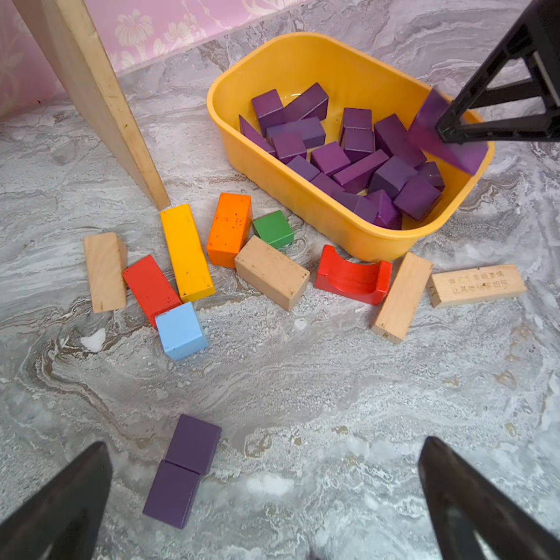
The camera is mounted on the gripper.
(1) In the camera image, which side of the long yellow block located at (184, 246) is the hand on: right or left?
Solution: right
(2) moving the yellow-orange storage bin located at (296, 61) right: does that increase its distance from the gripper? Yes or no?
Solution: yes
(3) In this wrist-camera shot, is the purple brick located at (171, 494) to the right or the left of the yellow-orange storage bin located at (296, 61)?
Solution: left
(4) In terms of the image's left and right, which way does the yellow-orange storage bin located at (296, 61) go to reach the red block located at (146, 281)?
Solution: left
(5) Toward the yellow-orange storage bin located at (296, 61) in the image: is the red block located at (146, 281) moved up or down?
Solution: up
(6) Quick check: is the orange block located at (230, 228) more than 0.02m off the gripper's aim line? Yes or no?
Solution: yes
